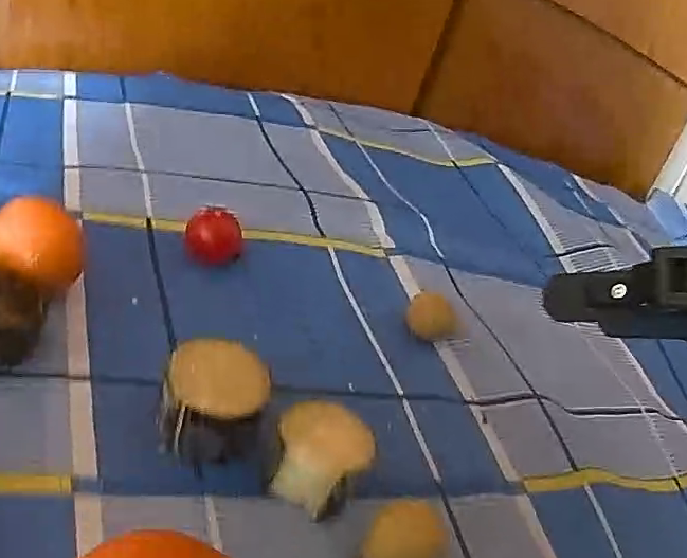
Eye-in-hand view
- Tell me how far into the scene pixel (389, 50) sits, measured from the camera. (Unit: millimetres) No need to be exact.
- 572 millimetres
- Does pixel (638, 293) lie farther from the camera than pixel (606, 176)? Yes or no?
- no
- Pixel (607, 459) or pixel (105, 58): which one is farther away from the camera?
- pixel (105, 58)
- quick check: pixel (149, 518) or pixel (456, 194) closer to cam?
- pixel (149, 518)
